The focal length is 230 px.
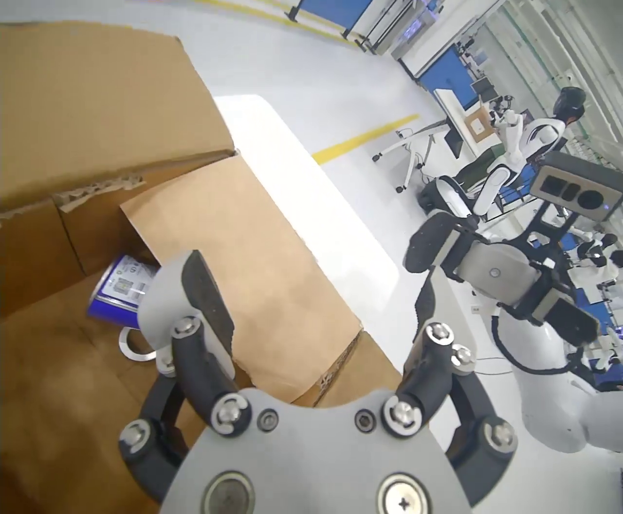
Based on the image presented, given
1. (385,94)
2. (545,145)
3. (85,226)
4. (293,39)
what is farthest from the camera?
(385,94)

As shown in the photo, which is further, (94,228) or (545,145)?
(545,145)

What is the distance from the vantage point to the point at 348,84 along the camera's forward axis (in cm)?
273.6

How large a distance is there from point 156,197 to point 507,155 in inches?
104.26

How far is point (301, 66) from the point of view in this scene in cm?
219.7

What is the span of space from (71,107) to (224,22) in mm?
2431

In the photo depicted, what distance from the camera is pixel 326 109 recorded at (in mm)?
2168

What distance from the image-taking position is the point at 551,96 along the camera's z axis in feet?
15.169

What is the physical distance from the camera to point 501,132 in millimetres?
1871

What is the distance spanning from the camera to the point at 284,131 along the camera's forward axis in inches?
21.73

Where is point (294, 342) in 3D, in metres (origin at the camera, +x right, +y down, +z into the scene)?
(-0.020, 0.079, 0.214)

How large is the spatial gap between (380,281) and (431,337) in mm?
512

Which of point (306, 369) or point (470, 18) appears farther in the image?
point (470, 18)

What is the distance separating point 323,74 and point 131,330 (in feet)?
9.930

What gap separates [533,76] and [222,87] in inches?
273.51

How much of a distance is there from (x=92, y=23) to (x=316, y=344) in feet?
1.077

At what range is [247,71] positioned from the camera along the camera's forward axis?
5.388 ft

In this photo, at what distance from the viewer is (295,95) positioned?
75.67 inches

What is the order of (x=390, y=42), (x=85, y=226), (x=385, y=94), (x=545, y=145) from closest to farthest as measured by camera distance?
(x=85, y=226)
(x=545, y=145)
(x=385, y=94)
(x=390, y=42)

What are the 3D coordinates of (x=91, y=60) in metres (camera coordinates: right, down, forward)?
(-0.169, -0.148, 0.155)

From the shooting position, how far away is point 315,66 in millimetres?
2392

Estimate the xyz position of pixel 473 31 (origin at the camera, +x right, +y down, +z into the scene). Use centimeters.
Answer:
(328.8, -475.3, 438.4)

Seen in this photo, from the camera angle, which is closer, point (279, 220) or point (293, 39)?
point (279, 220)
